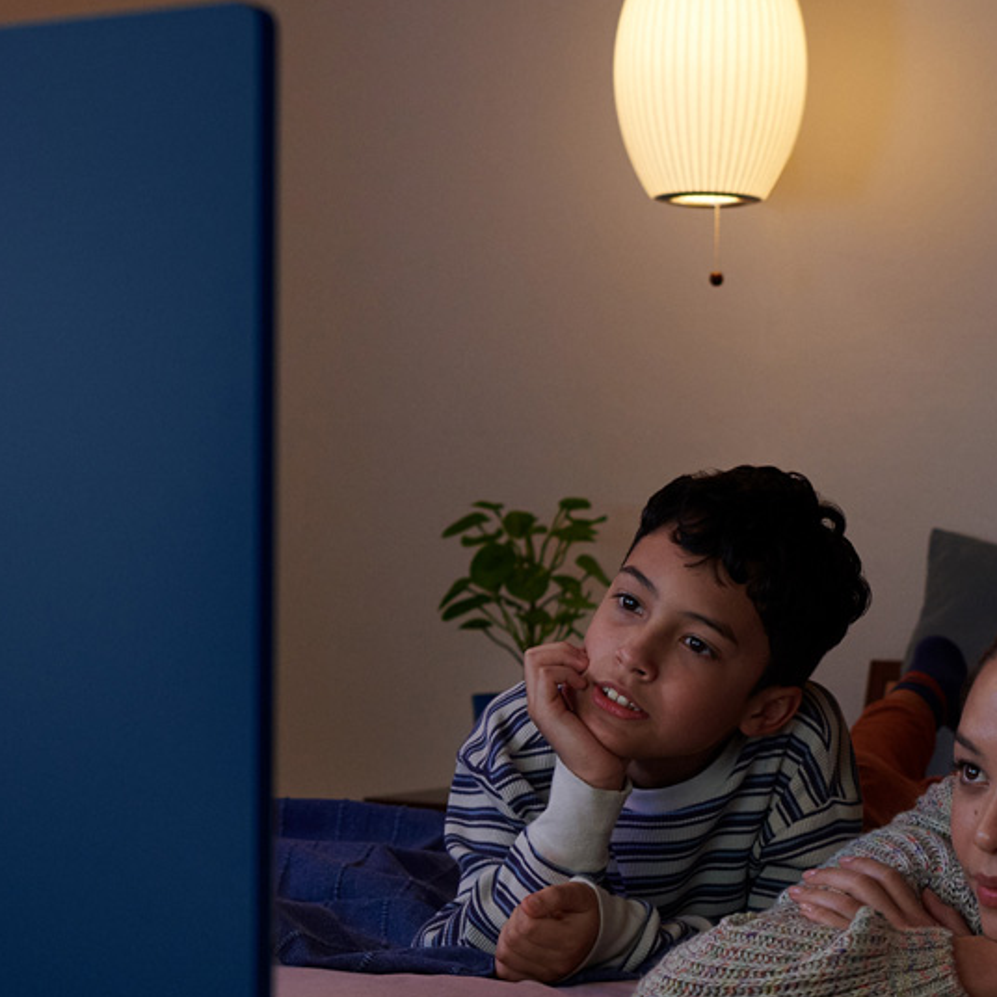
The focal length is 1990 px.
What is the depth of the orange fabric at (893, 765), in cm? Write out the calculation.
Endpoints: (888, 693), (905, 811)
True size ≈ 14.7 cm
Size in pixels = √((905 − 888)² + (811 − 693)²) = 119 px
Depth = focal length × true size ÷ size in pixels = 1990 × 14.7 ÷ 119 = 245.8 cm
